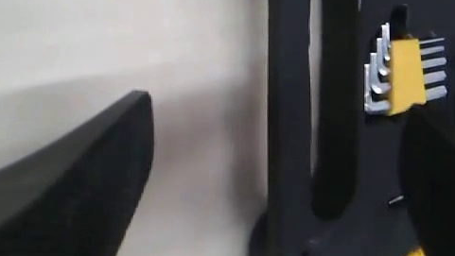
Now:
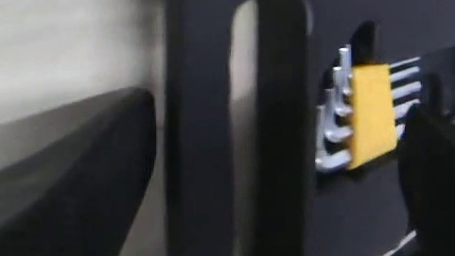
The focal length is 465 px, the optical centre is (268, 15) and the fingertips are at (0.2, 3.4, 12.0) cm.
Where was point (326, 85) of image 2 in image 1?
[372, 50]
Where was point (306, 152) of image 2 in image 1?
[357, 97]
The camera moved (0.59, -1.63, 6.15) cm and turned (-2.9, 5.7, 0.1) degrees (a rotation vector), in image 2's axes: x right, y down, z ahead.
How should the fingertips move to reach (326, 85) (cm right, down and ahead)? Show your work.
Same point in image 1: (372, 50)
Lens distortion: small
Without the rotation = (372, 50) rotated by (2.9, -5.7, -0.1) degrees = (324, 26)
Disparity in y = 26 - 85 = -59 px
Pixels from centre = 26 - 15 = 11 px
Depth = (focal length * move down - pixels from centre * move ahead) / disparity = (465 * (-1.63) - 11 * 6.15) / (-59) = (-757.95 - 67.65) / (-59) = -825.6 / (-59) = 14.0 cm
Right of the camera = (x - centre x) * depth / focal length = (326 - 268) * 14.0 / 465 = 1.7 cm
Down from the camera = (y - centre y) * depth / focal length = (85 - 15) * 14.0 / 465 = 2.1 cm
Offset = (right, down, depth) - fingertips = (1.7, 2.1, 14.0) - (0.2, 3.4, 12.0) = (1.5, -1.3, 2.0) cm
If I closed now, would that point be between the fingertips? no
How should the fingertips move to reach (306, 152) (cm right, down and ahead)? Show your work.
Same point in image 1: (357, 97)
Lens distortion: small
Without the rotation = (357, 97) rotated by (2.9, -5.7, -0.1) degrees = (309, 72)
Disparity in y = 72 - 152 = -80 px
Pixels from centre = 72 - 15 = 57 px
Depth = (focal length * move down - pixels from centre * move ahead) / disparity = (465 * (-1.63) - 57 * 6.15) / (-80) = (-757.95 - 350.55) / (-80) = -1108.5 / (-80) = 13.9 cm
Right of the camera = (x - centre x) * depth / focal length = (306 - 268) * 13.9 / 465 = 1.1 cm
Down from the camera = (y - centre y) * depth / focal length = (152 - 15) * 13.9 / 465 = 4.1 cm
Offset = (right, down, depth) - fingertips = (1.1, 4.1, 13.9) - (0.2, 3.4, 12.0) = (0.9, 0.7, 1.9) cm
If I closed now, would that point be between the fingertips? no
